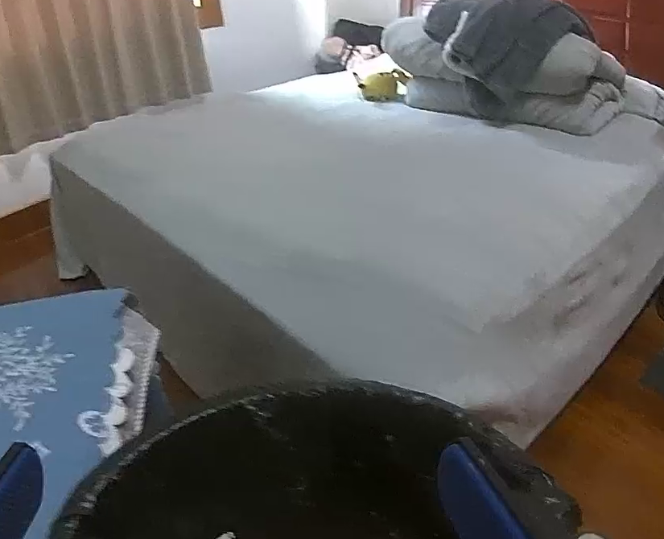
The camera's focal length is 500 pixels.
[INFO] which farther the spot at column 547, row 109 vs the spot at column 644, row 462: The spot at column 547, row 109.
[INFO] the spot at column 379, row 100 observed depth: 1732 mm.
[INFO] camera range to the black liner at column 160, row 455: 339 mm.
